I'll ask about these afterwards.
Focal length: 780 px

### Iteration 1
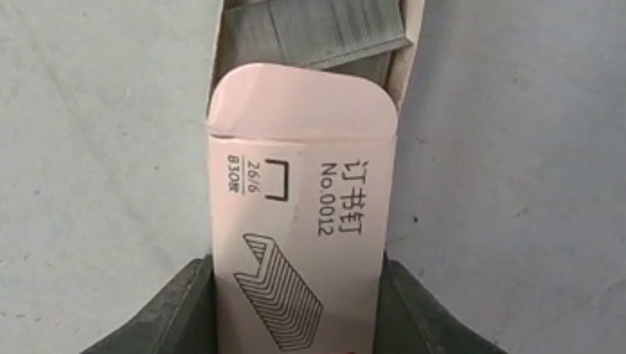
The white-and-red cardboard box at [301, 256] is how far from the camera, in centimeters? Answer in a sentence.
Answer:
The range from the camera to the white-and-red cardboard box at [301, 256] is 12.6 centimeters.
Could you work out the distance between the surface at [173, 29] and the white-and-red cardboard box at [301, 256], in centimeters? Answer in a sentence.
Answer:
The distance from the surface at [173, 29] to the white-and-red cardboard box at [301, 256] is 4.4 centimeters.
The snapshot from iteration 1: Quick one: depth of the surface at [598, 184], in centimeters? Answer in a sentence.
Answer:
Seen from the camera, the surface at [598, 184] lies at a depth of 15.2 centimeters.

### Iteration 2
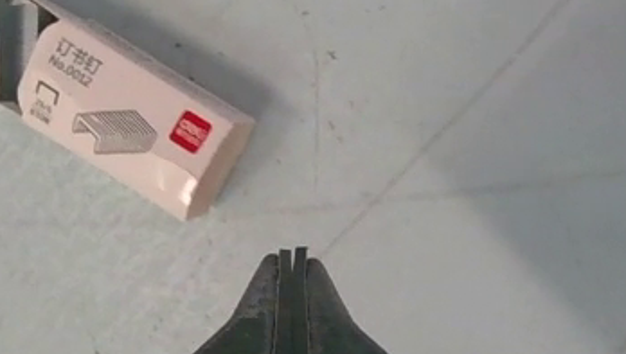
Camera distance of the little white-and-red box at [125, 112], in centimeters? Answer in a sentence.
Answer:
In this image, the depth of the little white-and-red box at [125, 112] is roughly 19.0 centimeters.
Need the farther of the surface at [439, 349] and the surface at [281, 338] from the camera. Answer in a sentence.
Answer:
Between the surface at [439, 349] and the surface at [281, 338], the one lying at greater depth is the surface at [439, 349].
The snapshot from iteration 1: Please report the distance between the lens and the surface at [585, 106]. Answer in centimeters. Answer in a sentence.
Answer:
The estimated depth of the surface at [585, 106] from the camera is 14.5 centimeters.
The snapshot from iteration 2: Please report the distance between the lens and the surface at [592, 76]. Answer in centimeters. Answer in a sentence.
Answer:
The surface at [592, 76] appears at a camera distance of 18.1 centimeters.
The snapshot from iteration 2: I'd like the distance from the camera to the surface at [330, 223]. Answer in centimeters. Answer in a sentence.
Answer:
The range from the camera to the surface at [330, 223] is 20.2 centimeters.
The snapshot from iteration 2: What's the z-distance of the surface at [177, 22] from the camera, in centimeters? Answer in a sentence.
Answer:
The depth of the surface at [177, 22] is 20.5 centimeters.
